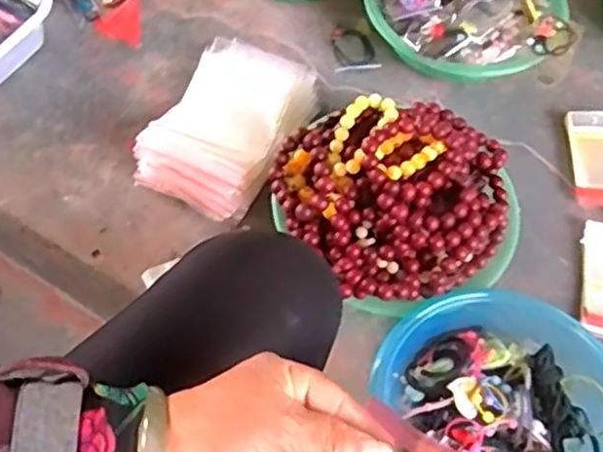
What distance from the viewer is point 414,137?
2.152ft

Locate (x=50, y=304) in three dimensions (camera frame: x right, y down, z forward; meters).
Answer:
(-0.340, 0.106, 0.913)

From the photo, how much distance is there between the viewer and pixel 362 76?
870 mm

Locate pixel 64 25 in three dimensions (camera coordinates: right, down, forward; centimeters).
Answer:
(-31.6, -26.7, 88.0)

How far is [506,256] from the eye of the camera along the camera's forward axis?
684 millimetres

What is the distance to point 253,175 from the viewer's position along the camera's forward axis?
0.73 metres

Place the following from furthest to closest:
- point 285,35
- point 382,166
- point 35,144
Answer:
point 285,35 > point 35,144 > point 382,166

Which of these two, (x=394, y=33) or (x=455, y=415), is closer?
(x=455, y=415)

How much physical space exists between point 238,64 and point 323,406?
1.750 ft

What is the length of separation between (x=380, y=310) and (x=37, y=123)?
0.47 m

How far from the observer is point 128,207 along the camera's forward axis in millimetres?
763

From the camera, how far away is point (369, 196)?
0.65 metres

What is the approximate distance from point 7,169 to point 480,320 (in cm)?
54.5

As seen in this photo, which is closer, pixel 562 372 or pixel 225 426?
pixel 225 426

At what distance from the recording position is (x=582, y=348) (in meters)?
0.66

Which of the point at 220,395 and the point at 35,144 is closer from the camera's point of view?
the point at 220,395

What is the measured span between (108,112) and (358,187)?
361 millimetres

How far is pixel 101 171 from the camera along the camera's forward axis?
0.79m

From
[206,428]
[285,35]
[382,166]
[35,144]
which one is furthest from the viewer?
[285,35]

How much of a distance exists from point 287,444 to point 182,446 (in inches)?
2.01

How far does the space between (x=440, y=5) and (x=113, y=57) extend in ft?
1.36

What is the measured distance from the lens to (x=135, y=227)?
0.76m

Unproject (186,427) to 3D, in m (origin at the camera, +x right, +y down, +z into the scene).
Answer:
(-0.056, 0.097, 0.336)
